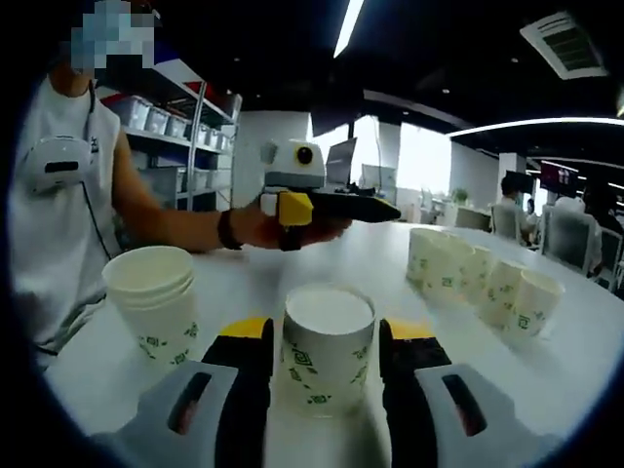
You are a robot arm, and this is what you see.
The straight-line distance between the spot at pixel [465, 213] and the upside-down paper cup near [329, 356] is 405.2cm.
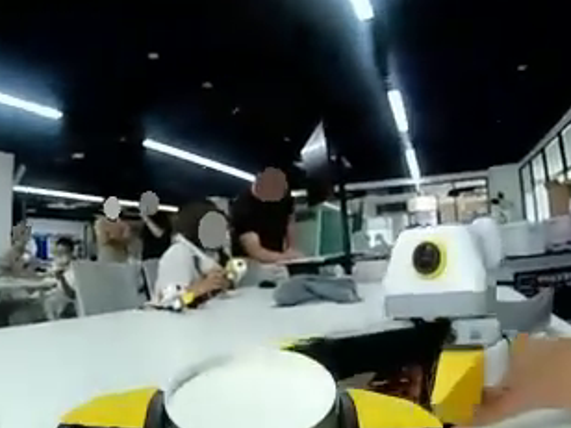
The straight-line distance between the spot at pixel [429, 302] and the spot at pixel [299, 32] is 309.4cm.
